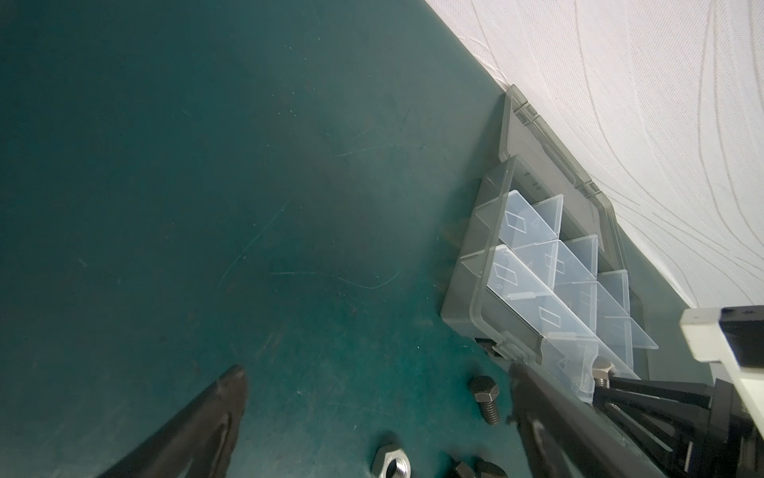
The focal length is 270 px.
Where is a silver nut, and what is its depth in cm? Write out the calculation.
Position in the image: (391, 459)
Edge pixels: (374, 460), (408, 460)
Size in the image = 408 - 374 = 34 px
Physical size ≈ 2.4 cm
Distance from the camera = focal length * physical size / size in the image = 270 * 2.4 / 34 = 19.1 cm
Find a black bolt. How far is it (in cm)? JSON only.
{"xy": [484, 387], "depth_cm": 23.1}
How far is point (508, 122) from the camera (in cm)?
36.2
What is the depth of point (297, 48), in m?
0.246
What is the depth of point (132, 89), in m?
0.170
